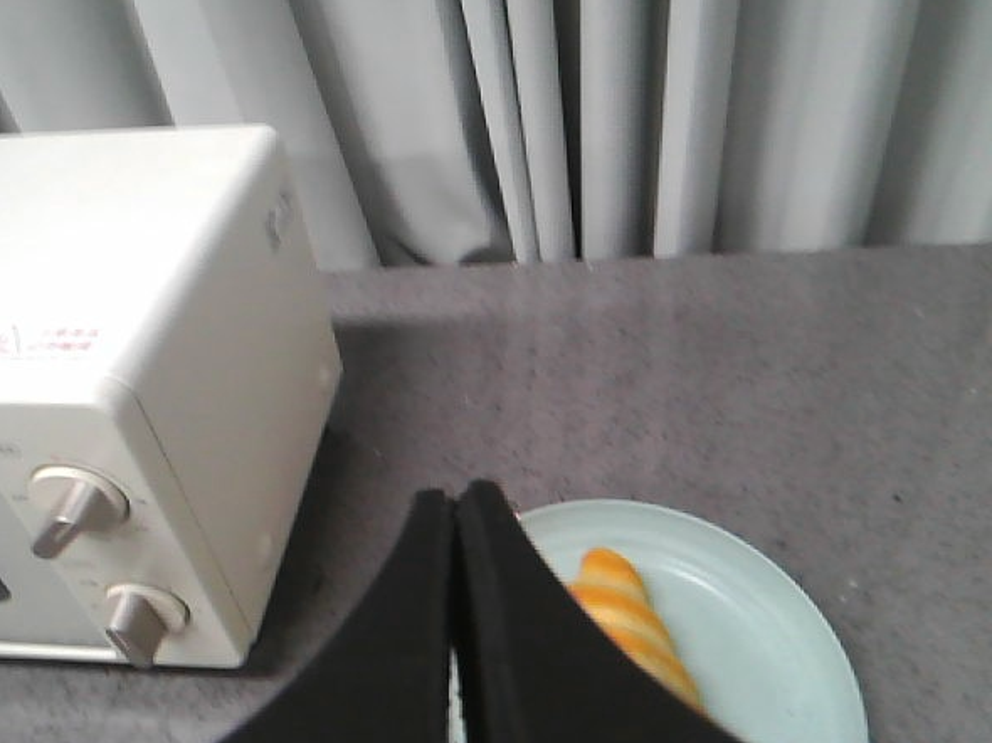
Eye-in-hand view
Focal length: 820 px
With respect to the gripper tips, the lateral displacement of the golden-orange striped bread is 7.4 centimetres to the right.
In the pointing direction, the distance still to close between the jaws and the golden-orange striped bread is 22.7 centimetres.
In the gripper's own frame, the golden-orange striped bread's up/down displacement from the approach line is 18.8 centimetres down.
